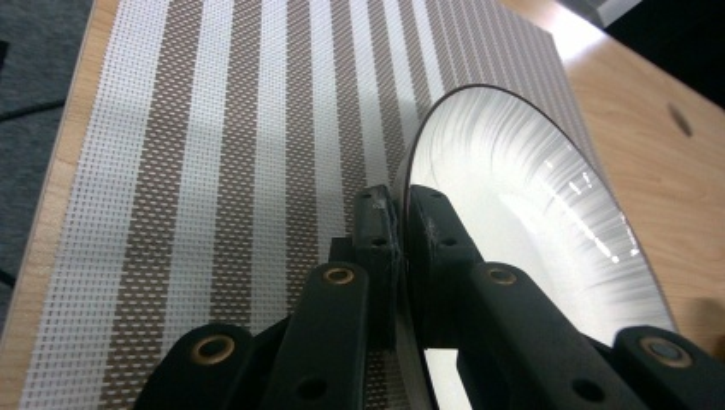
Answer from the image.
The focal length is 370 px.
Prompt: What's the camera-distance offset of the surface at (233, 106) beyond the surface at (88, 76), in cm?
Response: 2 centimetres

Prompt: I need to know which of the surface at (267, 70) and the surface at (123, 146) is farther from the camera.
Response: the surface at (267, 70)

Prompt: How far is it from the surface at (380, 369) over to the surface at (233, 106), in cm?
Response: 10 centimetres

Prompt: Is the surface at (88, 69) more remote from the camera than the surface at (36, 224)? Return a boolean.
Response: true

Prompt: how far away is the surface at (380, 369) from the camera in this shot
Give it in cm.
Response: 12 centimetres

